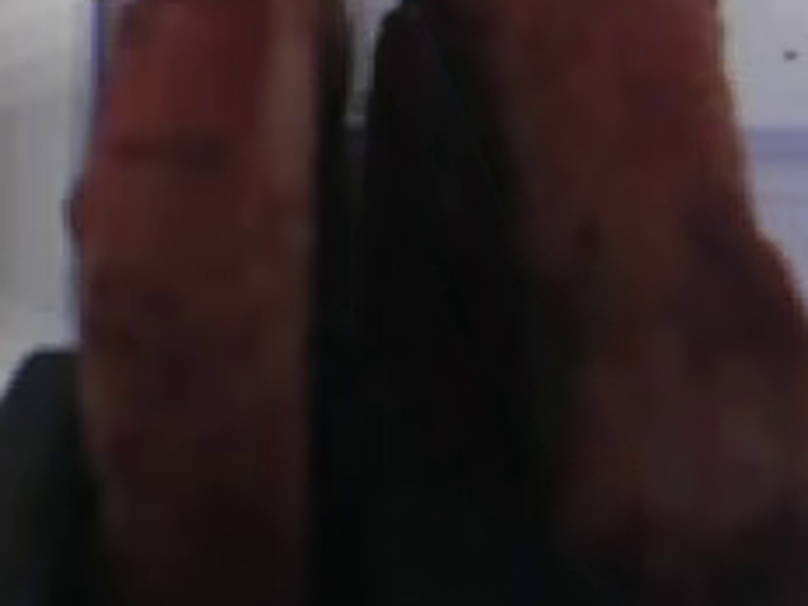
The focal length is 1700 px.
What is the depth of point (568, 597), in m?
0.09
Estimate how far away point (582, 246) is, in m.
0.10
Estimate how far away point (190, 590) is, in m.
0.09
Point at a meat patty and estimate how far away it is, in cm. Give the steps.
Location: (201, 197)
Endpoints: (85, 428), (305, 442)
Apparent size = sqrt((305 - 85)^2 + (442 - 428)^2) = 220 px
True size ≈ 1.2 cm
Depth = focal length * true size / apparent size = 1700 * 1.2 / 220 = 9.3 cm
